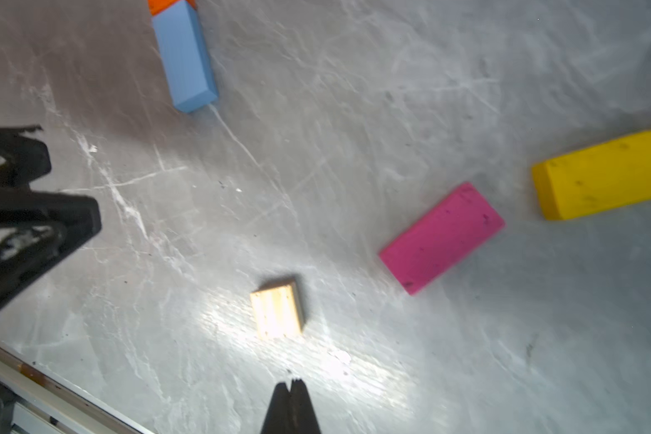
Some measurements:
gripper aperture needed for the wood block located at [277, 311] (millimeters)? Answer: about 31 mm
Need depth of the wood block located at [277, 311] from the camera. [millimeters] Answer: about 183 mm
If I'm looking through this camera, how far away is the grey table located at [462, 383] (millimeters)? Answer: about 168 mm
